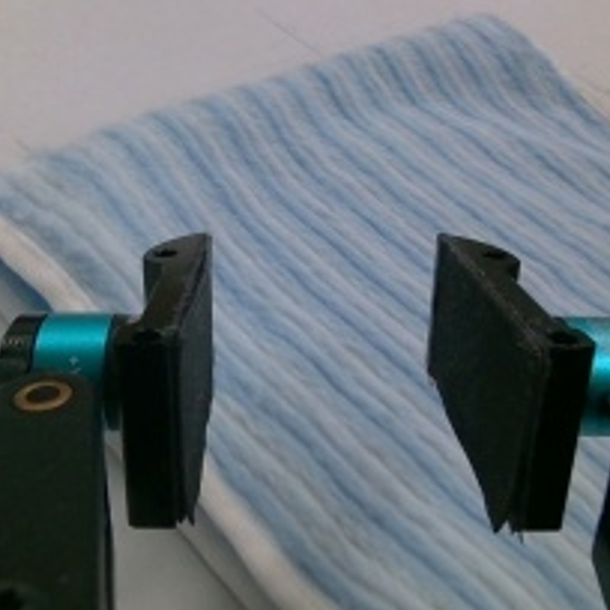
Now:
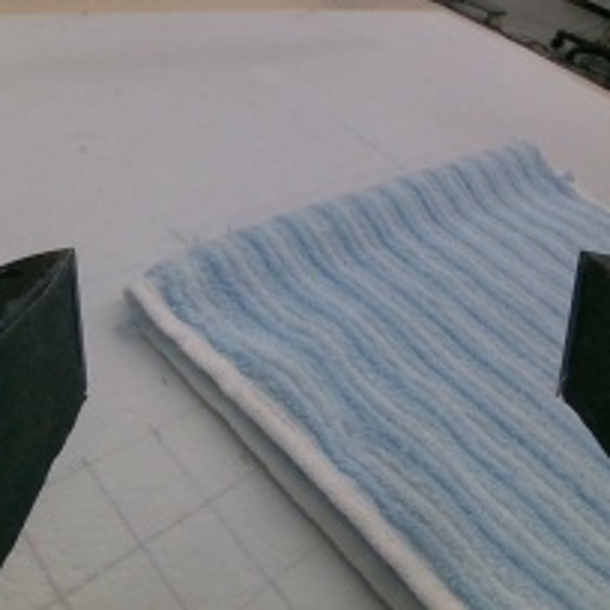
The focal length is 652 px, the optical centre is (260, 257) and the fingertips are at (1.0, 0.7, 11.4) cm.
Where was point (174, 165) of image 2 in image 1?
[37, 64]
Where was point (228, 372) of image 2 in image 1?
[64, 287]
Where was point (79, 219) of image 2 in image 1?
out of view
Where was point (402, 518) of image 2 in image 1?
[244, 481]
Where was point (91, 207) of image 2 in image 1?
out of view
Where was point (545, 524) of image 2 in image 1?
[425, 473]
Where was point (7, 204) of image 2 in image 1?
out of view
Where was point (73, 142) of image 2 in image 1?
out of view
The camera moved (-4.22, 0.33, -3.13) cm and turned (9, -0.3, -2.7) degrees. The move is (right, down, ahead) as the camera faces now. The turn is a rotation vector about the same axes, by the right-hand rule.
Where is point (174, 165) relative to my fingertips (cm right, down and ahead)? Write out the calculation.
Match in image 1: (37, 64)
Lens distortion: small
Without the rotation = (37, 64) rotated by (-9, 0.3, 2.7) degrees = (55, 162)
Shift in x = 55 - 174 = -119 px
Pixels from centre = 55 - 260 = -205 px
Depth = (focal length · move right - pixels from centre · move ahead) / shift = (652 · (-4.22) - (-205) · (-3.13)) / (-119) = (-2751.44 - 641.65) / (-119) = -3393.09 / (-119) = 28.5 cm
Right of the camera = (x - centre x) · depth / focal length = (174 - 260) · 28.5 / 652 = -3.8 cm
Down from the camera = (y - centre y) · depth / focal length = (165 - 257) · 28.5 / 652 = -4.0 cm
From the fingertips = (right, down, depth) - fingertips = (-3.8, -4.0, 28.5) - (1.0, 0.7, 11.4) = (-4.8, -4.7, 17.1) cm
If I closed now, would that point be between the fingertips? no
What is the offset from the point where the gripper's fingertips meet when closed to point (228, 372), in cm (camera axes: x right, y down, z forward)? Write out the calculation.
Match in image 1: (64, 287)
Lens distortion: small
Without the rotation = (64, 287) rotated by (-9, 0.3, 2.7) degrees = (60, 382)
Shift in x = 60 - 228 = -168 px
Pixels from centre = 60 - 260 = -200 px
Depth = (focal length · move right - pixels from centre · move ahead) / shift = (652 · (-4.22) - (-200) · (-3.13)) / (-168) = (-2751.44 - 626) / (-168) = -3377.44 / (-168) = 20.1 cm
Right of the camera = (x - centre x) · depth / focal length = (228 - 260) · 20.1 / 652 = -1.0 cm
Down from the camera = (y - centre y) · depth / focal length = (372 - 257) · 20.1 / 652 = 3.5 cm
From the fingertips = (right, down, depth) - fingertips = (-1.0, 3.5, 20.1) - (1.0, 0.7, 11.4) = (-2.0, 2.8, 8.7) cm
If I closed now, would that point be between the fingertips? no
